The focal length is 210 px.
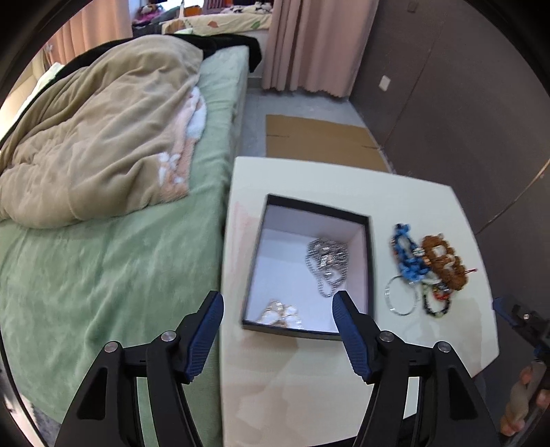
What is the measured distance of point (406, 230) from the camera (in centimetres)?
26.2

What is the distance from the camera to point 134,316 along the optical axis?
175 mm

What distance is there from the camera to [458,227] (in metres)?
0.286

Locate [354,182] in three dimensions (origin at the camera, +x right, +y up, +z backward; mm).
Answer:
(118, 87, -299)

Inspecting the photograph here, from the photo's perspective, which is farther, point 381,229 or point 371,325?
point 381,229

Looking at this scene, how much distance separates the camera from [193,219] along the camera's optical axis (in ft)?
0.799

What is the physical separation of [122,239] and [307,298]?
23.2 centimetres

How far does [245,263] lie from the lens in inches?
8.63

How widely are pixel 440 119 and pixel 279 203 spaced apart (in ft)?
3.078

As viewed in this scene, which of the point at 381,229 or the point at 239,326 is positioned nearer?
the point at 239,326

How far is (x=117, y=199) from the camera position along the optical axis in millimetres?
206

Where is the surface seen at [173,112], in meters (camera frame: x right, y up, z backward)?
(-0.193, 0.235, -0.308)

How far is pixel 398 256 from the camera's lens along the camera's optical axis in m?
0.239

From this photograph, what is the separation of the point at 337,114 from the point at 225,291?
1482 millimetres

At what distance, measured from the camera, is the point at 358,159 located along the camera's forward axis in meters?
1.019

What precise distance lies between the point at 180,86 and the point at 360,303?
1.708ft

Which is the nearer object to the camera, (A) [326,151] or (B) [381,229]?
(B) [381,229]
